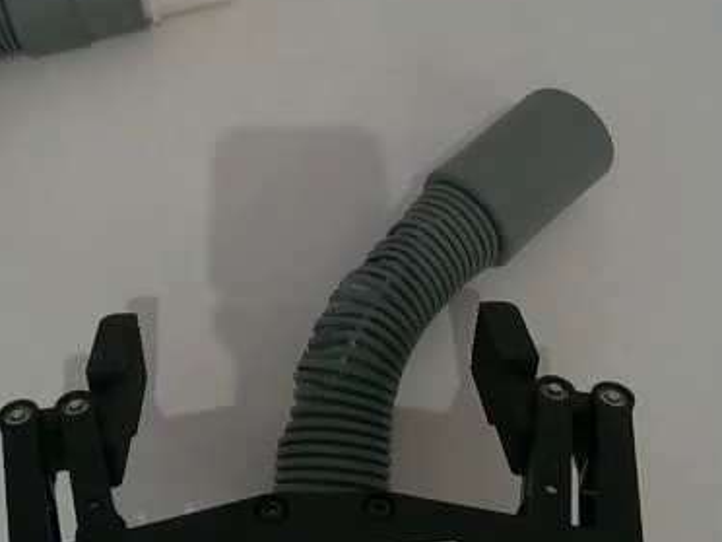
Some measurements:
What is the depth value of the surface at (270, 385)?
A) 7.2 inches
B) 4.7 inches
A

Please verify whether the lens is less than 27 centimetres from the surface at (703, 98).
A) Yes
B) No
A

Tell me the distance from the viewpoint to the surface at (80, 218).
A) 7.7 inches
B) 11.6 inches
A

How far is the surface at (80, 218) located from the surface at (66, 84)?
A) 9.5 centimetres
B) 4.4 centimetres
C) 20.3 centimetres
B

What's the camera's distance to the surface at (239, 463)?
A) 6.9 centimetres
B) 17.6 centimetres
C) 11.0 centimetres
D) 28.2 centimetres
B

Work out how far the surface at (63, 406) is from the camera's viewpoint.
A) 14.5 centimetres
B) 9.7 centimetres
A

